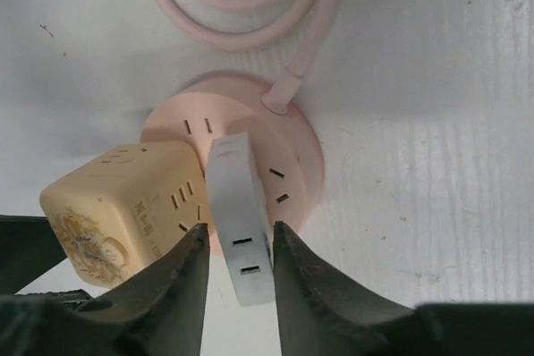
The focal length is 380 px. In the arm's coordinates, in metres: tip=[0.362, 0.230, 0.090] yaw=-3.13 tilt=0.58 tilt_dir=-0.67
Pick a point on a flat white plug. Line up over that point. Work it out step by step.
Flat white plug: at (238, 190)
Where the gripper would land: (244, 225)
Error right in the picture ~ -0.003 m
Error up in the picture ~ 0.015 m
Picture right, in the arm's axes = (cos(yaw), sin(yaw)) = (cos(-3.13), sin(-3.13)) = (-1.000, -0.012)
Picture up, in the arm's axes = (-sin(yaw), cos(yaw)) = (0.012, -1.000)
Move = error right * picture right + error up * picture up = -0.003 * (-1.000, -0.012) + 0.015 * (0.012, -1.000) = (0.003, -0.015) m
Target = tip + move = (0.362, 0.230) + (0.003, -0.015) = (0.365, 0.215) m
Distance to move = sqrt(0.003**2 + (-0.015)**2) = 0.015 m
Lined up to begin with (within 0.02 m)? 0.015 < 0.02, so yes
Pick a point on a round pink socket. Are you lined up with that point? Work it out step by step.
Round pink socket: at (297, 149)
Where the gripper would land: (244, 225)
Error right in the picture ~ 0.002 m
Error up in the picture ~ 0.011 m
Picture right, in the arm's axes = (cos(yaw), sin(yaw)) = (cos(-3.13), sin(-3.13)) = (-1.000, -0.012)
Picture up, in the arm's axes = (-sin(yaw), cos(yaw)) = (0.012, -1.000)
Move = error right * picture right + error up * picture up = 0.002 * (-1.000, -0.012) + 0.011 * (0.012, -1.000) = (-0.002, -0.011) m
Target = tip + move = (0.362, 0.230) + (-0.002, -0.011) = (0.360, 0.219) m
Distance to move = sqrt((-0.002)**2 + (-0.011)**2) = 0.011 m
Lined up (within 0.02 m)? 0.011 < 0.02, so yes
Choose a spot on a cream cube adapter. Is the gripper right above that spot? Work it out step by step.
Cream cube adapter: at (119, 212)
Where the gripper would land: (244, 225)
Error right in the picture ~ -0.047 m
Error up in the picture ~ 0.003 m
Picture right, in the arm's axes = (cos(yaw), sin(yaw)) = (cos(-3.13), sin(-3.13)) = (-1.000, -0.012)
Picture up, in the arm's axes = (-sin(yaw), cos(yaw)) = (0.012, -1.000)
Move = error right * picture right + error up * picture up = -0.047 * (-1.000, -0.012) + 0.003 * (0.012, -1.000) = (0.047, -0.002) m
Target = tip + move = (0.362, 0.230) + (0.047, -0.002) = (0.409, 0.228) m
Distance to move = sqrt(0.047**2 + (-0.002)**2) = 0.047 m
Lined up (within 0.02 m)? 0.047 >= 0.02, so no
